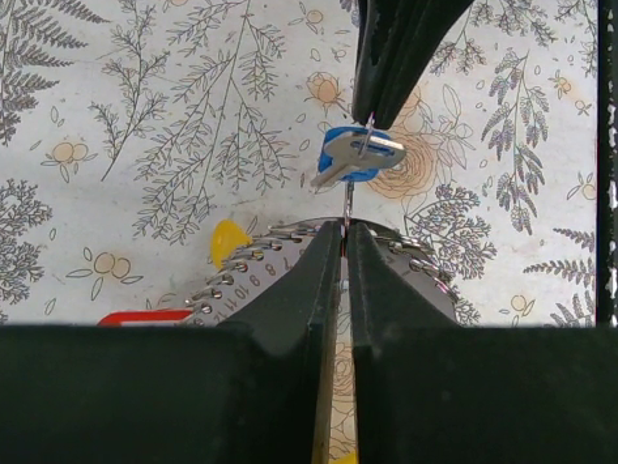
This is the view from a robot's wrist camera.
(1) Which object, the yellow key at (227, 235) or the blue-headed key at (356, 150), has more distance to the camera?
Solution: the yellow key
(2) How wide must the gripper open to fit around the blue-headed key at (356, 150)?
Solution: 0.026 metres
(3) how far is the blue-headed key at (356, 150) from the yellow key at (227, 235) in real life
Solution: 0.102 metres
